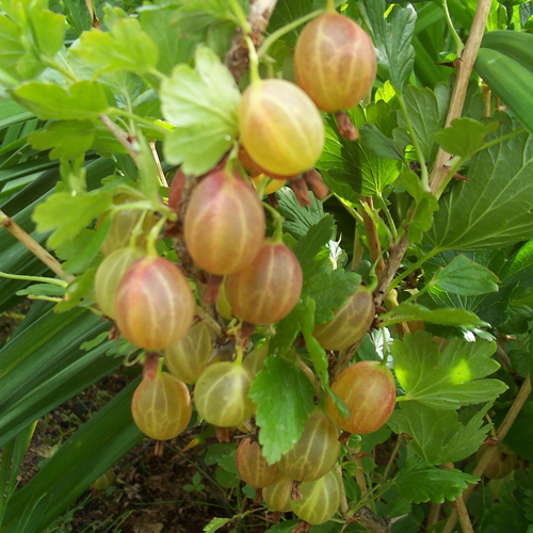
Prompt: Where along the depth axis is the gooseberry cluster, counting from the camera? Give it in centimetres.
Response: 20.4 cm or so.

Prompt: Where along the depth axis is the red-blushed gooseberry at column 224, row 224, counting from the camera? Give it in centimetres.
Response: 18.3 cm or so.

Prompt: Where along the depth axis is the green leaf at column 199, row 112, counting from the camera? Give it in centimetres.
Response: 18.2 cm or so.

